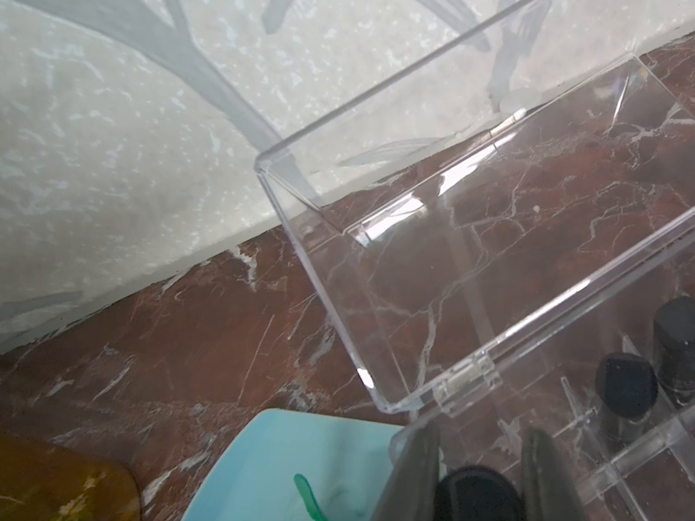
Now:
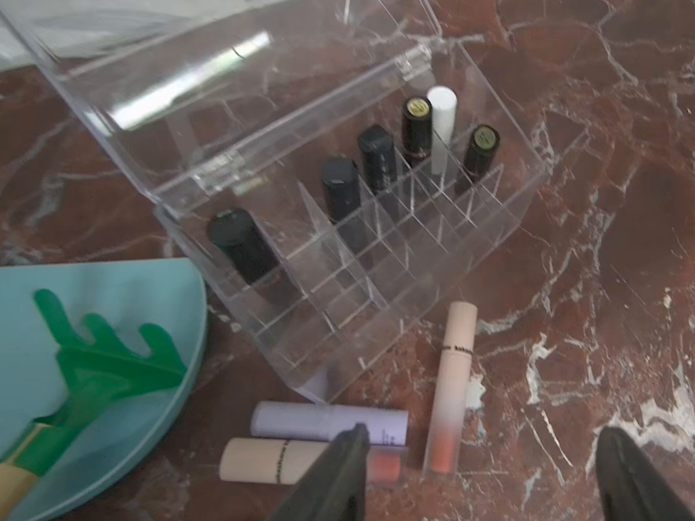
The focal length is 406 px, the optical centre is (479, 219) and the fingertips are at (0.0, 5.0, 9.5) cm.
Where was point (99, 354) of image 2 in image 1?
out of view
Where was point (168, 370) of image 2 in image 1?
out of view
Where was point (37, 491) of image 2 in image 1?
out of view
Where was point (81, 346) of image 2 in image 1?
out of view
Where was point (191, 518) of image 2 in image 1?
out of view
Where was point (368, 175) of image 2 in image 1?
[665, 375]
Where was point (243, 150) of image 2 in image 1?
[494, 349]
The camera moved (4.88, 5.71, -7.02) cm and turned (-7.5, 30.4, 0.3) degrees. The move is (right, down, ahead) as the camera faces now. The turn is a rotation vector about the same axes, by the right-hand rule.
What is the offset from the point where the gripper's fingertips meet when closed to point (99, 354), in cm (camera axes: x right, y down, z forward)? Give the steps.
Match in image 1: out of view, so can't triangulate
Depth ≈ 21.4 cm
Right of the camera ≈ -20.2 cm
Down from the camera ≈ 6.7 cm
From the fingertips = (right, down, depth) - fingertips = (-20.2, 6.7, 21.4) - (0.0, 5.0, 9.5) = (-20.2, 1.7, 11.9) cm
Would the fingertips close on that exact spot? no
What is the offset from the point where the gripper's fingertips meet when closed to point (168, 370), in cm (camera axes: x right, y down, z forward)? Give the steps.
Match in image 1: out of view, so can't triangulate
Depth ≈ 21.9 cm
Right of the camera ≈ -16.8 cm
Down from the camera ≈ 7.7 cm
From the fingertips = (right, down, depth) - fingertips = (-16.8, 7.7, 21.9) - (0.0, 5.0, 9.5) = (-16.8, 2.7, 12.4) cm
Would the fingertips close on that exact spot? no
